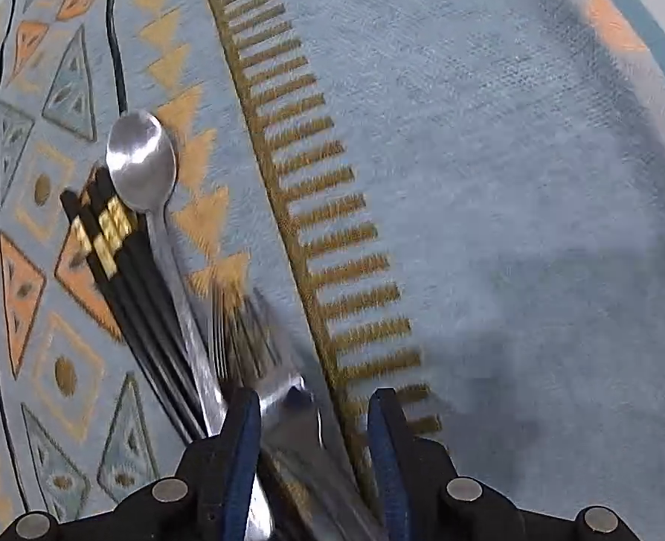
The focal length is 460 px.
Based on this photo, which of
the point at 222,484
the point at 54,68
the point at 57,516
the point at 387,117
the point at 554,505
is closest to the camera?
the point at 222,484

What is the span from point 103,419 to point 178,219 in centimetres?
9.9

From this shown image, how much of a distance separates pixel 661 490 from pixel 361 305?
12.9cm

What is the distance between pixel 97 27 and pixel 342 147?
0.186 metres

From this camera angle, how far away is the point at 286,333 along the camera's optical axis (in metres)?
0.163

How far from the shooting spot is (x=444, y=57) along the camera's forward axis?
0.158m

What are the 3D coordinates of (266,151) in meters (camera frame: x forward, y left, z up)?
(0.176, 0.026, 0.047)

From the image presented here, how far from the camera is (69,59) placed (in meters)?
0.226

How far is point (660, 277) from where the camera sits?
0.126 meters

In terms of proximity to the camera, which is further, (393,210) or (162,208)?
(162,208)

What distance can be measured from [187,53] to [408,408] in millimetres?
185

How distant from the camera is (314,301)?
0.531ft

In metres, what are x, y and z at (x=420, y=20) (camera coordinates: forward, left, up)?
(0.164, -0.037, 0.101)

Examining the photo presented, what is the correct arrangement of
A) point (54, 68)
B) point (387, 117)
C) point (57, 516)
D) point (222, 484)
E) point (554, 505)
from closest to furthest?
point (222, 484) → point (554, 505) → point (387, 117) → point (57, 516) → point (54, 68)

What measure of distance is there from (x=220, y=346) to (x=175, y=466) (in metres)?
0.056

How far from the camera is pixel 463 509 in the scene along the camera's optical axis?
0.236ft

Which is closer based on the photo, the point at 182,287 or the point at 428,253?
the point at 428,253

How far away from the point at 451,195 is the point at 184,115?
4.83 inches

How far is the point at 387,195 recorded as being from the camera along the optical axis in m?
0.159

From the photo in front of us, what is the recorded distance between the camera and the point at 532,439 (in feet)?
0.435

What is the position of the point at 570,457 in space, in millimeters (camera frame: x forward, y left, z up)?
(127, -79, -60)

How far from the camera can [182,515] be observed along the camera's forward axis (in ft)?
0.235
